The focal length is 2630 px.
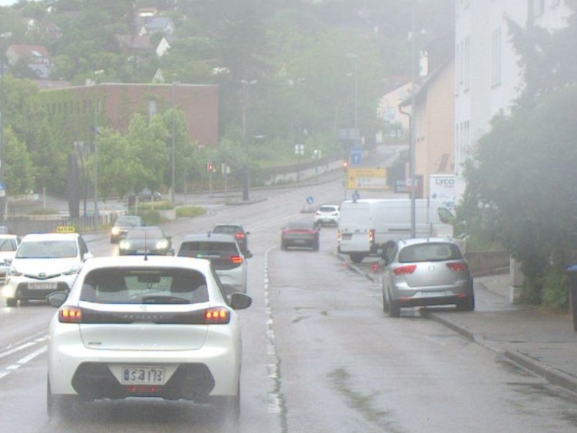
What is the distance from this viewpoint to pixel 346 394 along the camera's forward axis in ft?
92.9

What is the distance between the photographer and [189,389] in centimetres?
2172

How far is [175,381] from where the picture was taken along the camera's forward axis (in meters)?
21.8

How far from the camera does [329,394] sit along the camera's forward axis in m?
28.3

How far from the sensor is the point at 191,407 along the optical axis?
856 inches

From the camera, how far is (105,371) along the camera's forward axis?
21.8m

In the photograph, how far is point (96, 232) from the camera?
61380mm
